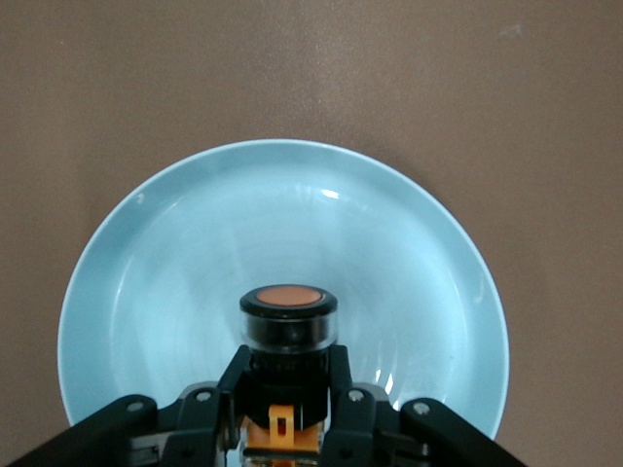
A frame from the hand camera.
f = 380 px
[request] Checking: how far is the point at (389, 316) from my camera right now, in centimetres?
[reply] 16.7
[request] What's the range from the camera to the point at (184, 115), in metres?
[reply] 0.164
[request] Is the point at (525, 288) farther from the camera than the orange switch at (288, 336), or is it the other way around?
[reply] point at (525, 288)
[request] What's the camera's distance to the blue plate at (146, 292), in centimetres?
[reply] 16.7
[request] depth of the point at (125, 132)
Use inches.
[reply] 6.5
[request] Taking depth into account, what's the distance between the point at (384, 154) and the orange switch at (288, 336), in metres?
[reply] 0.088
